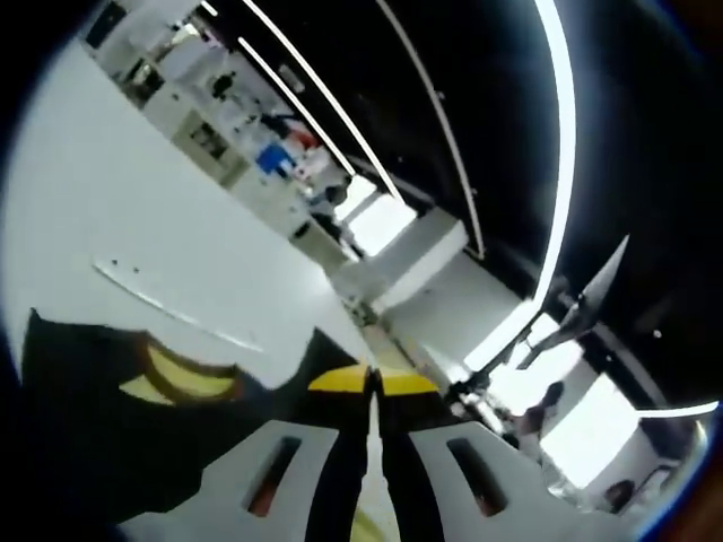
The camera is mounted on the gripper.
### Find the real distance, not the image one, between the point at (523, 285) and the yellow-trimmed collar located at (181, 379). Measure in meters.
5.10 m.

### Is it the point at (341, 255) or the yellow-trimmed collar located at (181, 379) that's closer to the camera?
The yellow-trimmed collar located at (181, 379).

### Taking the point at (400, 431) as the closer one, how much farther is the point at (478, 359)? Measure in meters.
3.88 m.

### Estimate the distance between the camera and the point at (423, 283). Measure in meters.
4.71 m.

